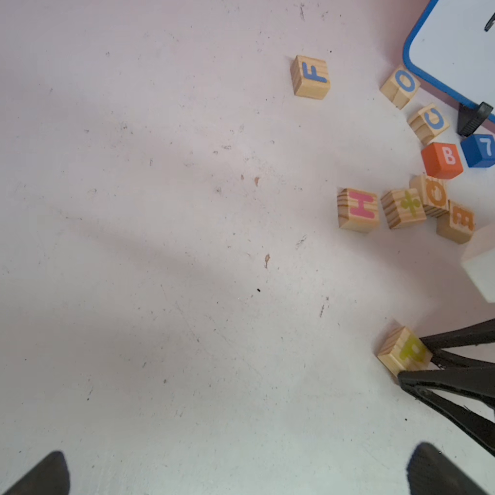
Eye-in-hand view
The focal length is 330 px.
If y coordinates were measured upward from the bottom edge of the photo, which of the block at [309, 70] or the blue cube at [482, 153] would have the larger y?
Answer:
The block
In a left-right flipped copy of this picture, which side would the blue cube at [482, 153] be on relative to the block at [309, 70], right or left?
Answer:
Left
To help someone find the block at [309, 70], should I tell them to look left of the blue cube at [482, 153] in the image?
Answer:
Yes
